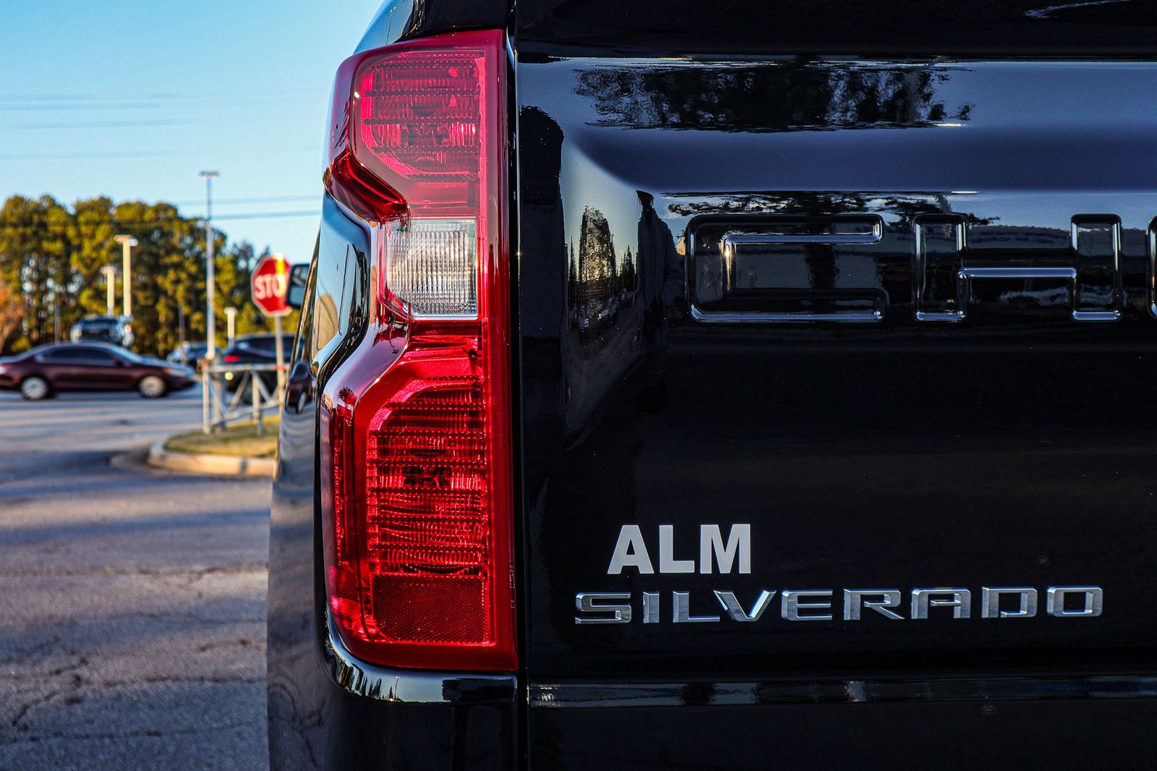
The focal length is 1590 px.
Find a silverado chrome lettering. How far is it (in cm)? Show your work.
Location: (853, 605)
Opposite edges: (580, 609), (1103, 599)
Apparent size = sqrt((1103 - 580)^2 + (609 - 599)^2) = 523 px
True size ≈ 39.4 cm
Depth = focal length * true size / apparent size = 1590 * 39.4 / 523 = 119.8 cm
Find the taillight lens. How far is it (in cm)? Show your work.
Location: (424, 364)
Opposite edges: (424, 666), (428, 40)
Apparent size = sqrt((428 - 424)^2 + (666 - 40)^2) = 626 px
True size ≈ 47.1 cm
Depth = focal length * true size / apparent size = 1590 * 47.1 / 626 = 119.6 cm
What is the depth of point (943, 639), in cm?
120.1
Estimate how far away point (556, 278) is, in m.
1.199
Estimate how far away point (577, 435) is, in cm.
119.9
